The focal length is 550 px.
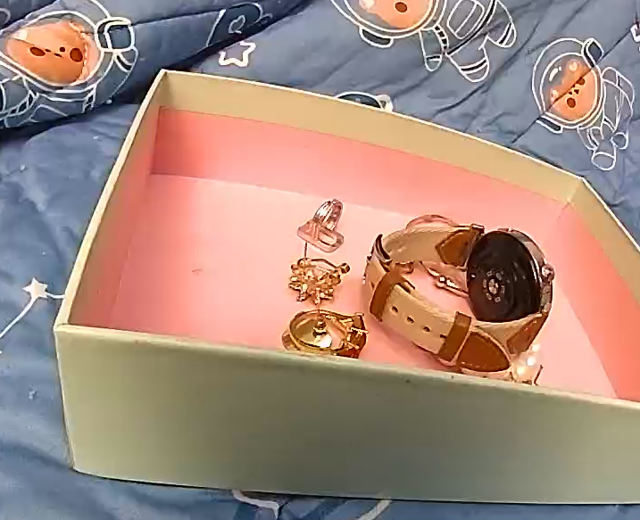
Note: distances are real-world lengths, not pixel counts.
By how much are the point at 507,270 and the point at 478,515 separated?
89 mm

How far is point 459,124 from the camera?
0.344 m

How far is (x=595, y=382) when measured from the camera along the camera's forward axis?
20.3cm

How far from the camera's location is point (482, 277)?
0.200 meters

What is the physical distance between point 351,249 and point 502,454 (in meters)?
0.114

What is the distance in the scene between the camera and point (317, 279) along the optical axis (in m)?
0.189

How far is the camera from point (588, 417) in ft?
0.382

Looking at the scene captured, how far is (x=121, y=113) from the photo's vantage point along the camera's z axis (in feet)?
0.842

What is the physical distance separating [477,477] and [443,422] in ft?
0.097

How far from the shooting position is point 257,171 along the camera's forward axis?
0.235 meters

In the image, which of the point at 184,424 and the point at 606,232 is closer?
the point at 184,424

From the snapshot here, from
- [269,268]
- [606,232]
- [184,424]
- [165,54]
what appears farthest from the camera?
[165,54]

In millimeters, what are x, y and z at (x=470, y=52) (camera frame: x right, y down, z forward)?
(96, -138, 327)

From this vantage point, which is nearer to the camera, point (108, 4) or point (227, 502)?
point (227, 502)

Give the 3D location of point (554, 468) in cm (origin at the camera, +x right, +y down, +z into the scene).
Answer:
(6.5, 5.2, 13.0)

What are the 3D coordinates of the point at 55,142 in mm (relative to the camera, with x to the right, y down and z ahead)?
(-113, -58, 219)

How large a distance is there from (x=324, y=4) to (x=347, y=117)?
0.420ft

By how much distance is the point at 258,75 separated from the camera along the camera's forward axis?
0.979 ft

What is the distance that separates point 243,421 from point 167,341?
0.085ft

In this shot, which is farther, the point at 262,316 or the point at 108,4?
the point at 108,4

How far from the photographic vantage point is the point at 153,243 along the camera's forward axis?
0.189 m

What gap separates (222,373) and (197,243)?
0.348 feet

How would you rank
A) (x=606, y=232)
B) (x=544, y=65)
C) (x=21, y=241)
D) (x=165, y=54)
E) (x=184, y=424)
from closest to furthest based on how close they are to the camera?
(x=184, y=424) → (x=21, y=241) → (x=606, y=232) → (x=165, y=54) → (x=544, y=65)
